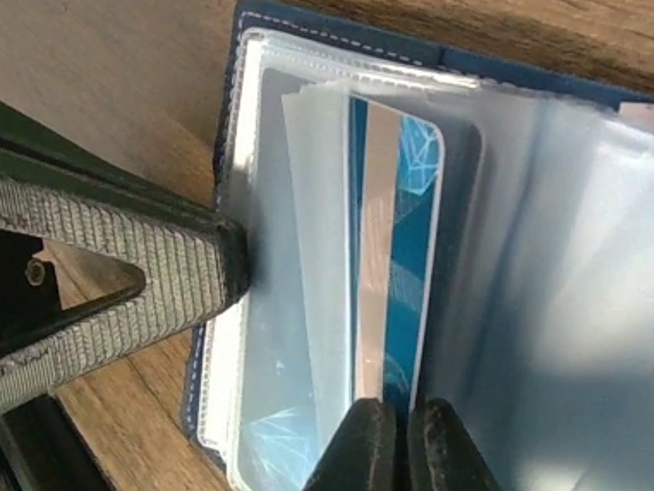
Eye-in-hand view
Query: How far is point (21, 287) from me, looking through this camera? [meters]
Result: 0.157 meters
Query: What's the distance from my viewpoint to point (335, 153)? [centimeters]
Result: 10.5 centimeters
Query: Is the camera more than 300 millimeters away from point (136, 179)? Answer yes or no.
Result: No
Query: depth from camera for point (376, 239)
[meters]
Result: 0.098 meters
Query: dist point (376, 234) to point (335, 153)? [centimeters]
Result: 1.6 centimeters
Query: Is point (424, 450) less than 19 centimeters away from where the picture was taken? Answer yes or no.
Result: Yes
